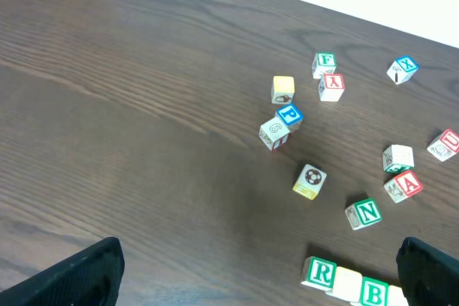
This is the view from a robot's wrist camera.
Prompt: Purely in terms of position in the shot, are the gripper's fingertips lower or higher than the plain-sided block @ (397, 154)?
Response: Lower

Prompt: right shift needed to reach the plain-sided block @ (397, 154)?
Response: Yes

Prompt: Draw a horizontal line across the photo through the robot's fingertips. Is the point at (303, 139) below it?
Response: No

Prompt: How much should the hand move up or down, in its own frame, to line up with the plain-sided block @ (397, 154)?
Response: Down 9.5 centimeters

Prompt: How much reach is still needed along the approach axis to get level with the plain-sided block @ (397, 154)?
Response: About 27.4 centimeters

